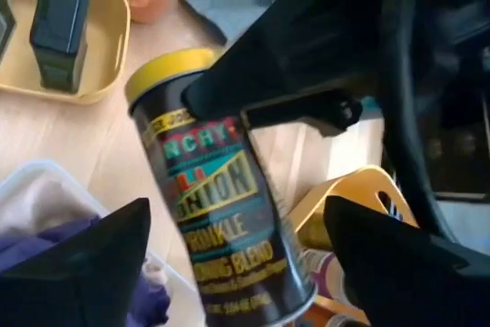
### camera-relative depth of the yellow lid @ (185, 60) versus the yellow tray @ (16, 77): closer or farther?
Closer

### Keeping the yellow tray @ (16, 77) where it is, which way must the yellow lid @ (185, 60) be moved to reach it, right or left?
Left

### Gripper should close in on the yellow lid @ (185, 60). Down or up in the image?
Up

